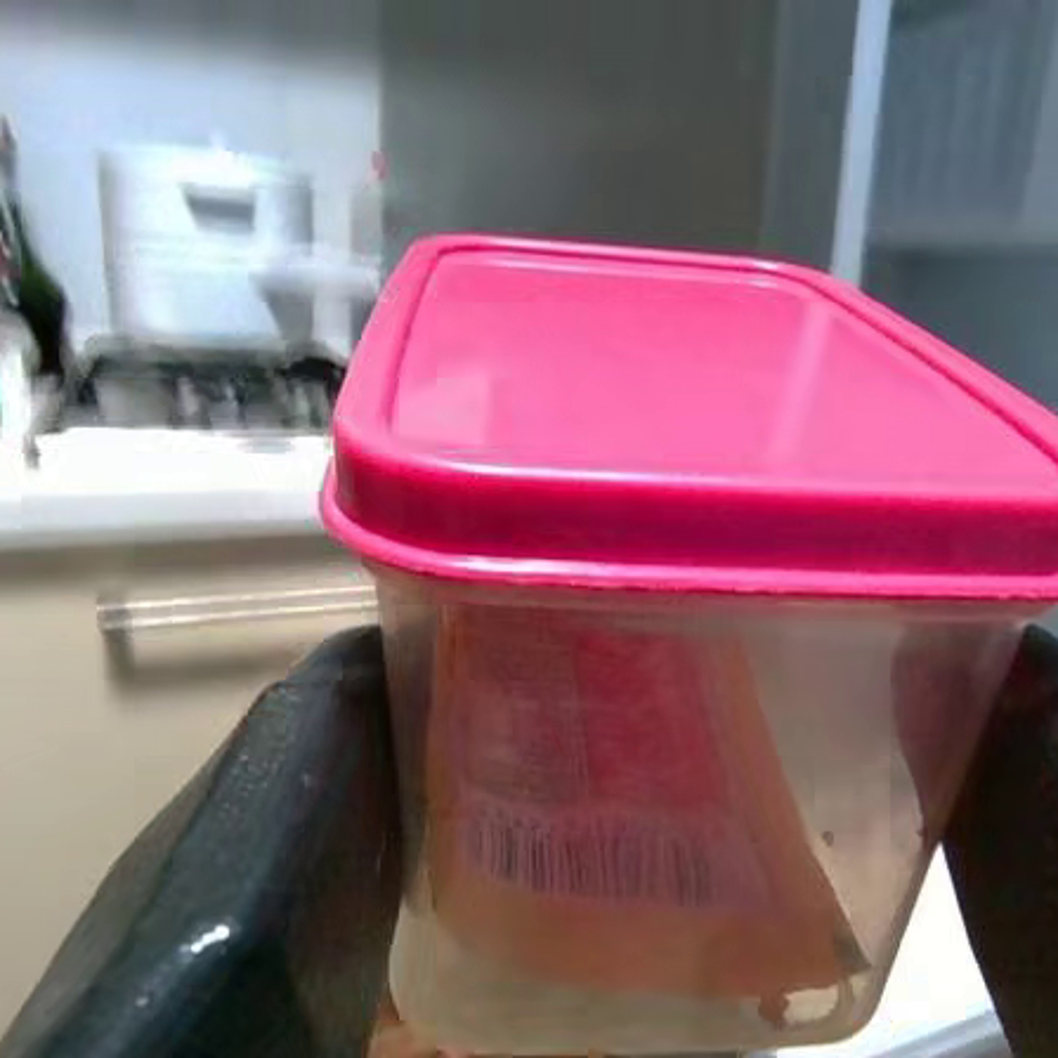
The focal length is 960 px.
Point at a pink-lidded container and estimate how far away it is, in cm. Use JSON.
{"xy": [712, 541], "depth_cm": 6.5}
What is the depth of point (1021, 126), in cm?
38.7
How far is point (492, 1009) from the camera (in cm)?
10.1
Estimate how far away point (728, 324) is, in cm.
11.5
